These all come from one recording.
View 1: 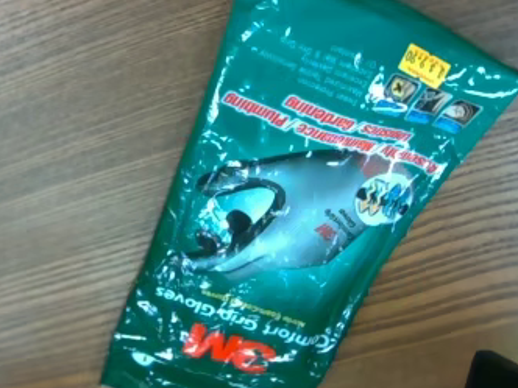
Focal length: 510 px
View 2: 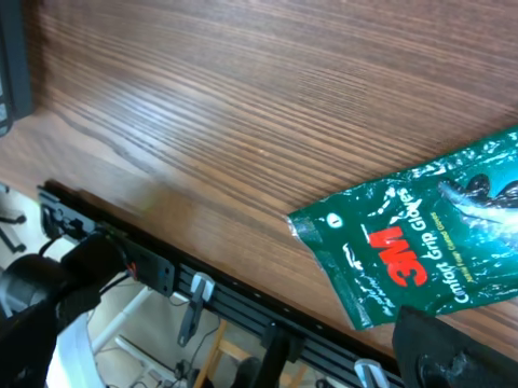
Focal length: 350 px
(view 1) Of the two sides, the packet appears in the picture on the right.
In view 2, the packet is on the right.
